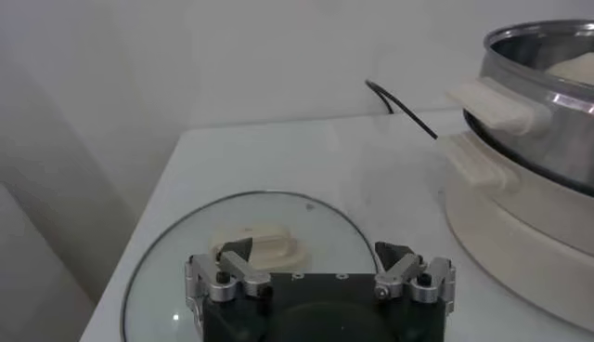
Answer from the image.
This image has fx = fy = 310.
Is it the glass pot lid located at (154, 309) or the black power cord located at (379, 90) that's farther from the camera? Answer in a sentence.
The black power cord lies farther out.
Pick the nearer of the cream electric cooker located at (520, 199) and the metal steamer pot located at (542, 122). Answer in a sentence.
The metal steamer pot is closest.
